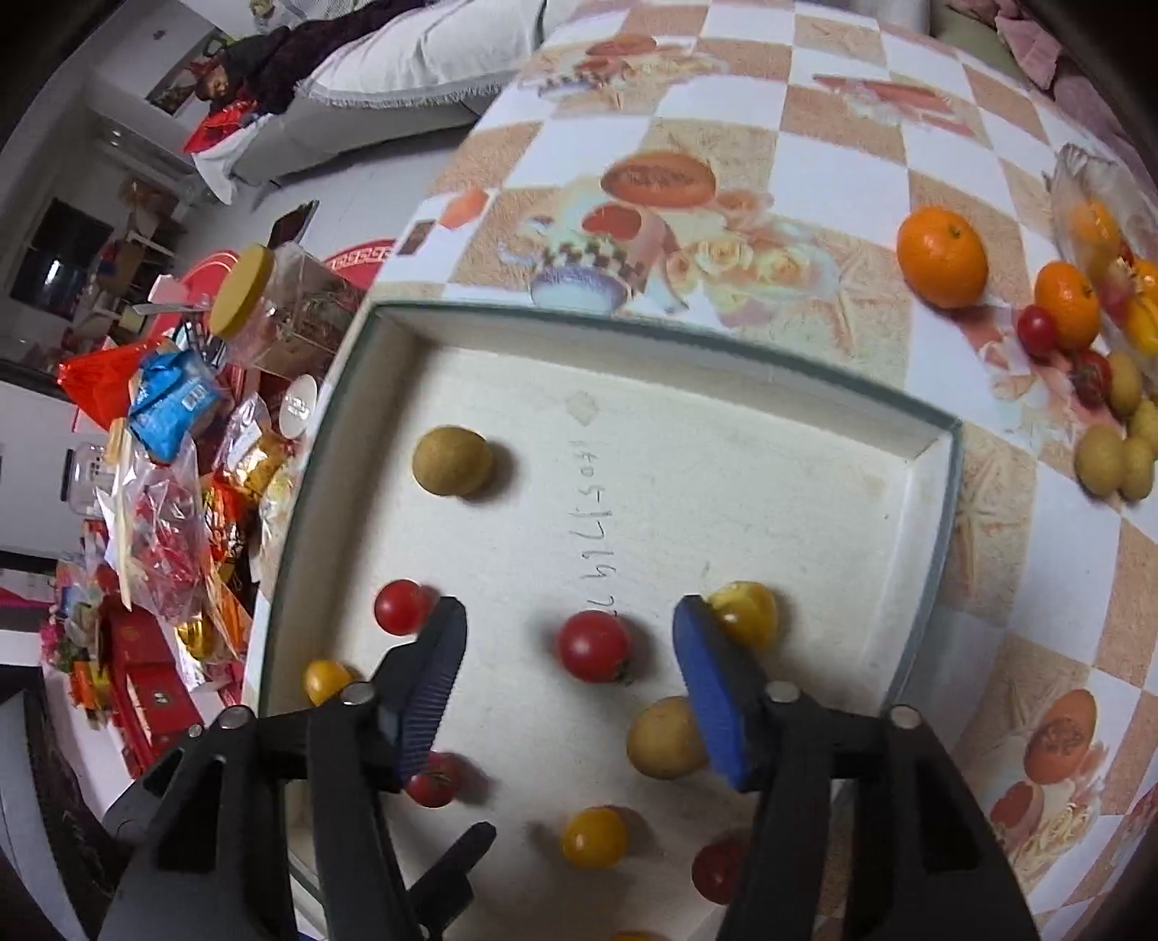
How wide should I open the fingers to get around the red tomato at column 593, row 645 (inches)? 0.8
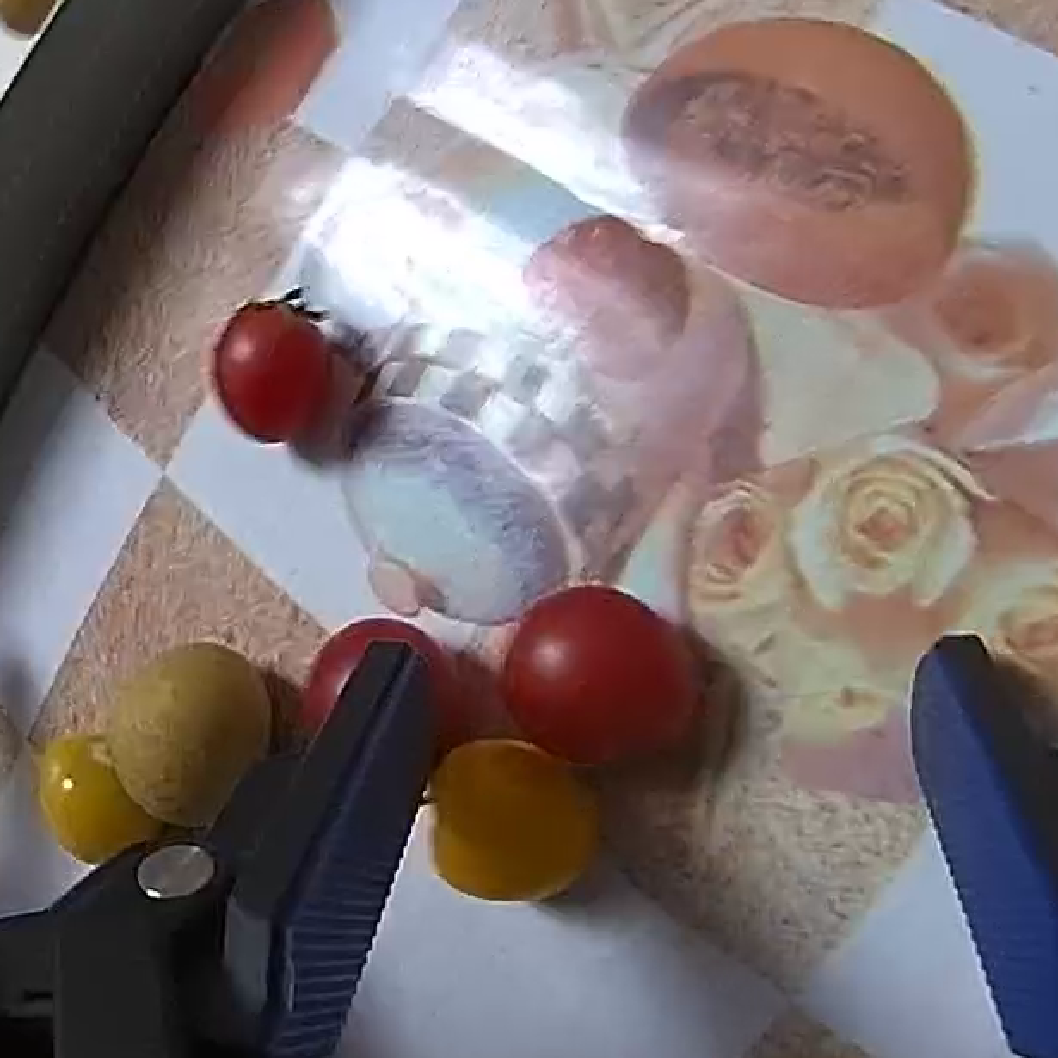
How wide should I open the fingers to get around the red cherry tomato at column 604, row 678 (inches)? 0.9
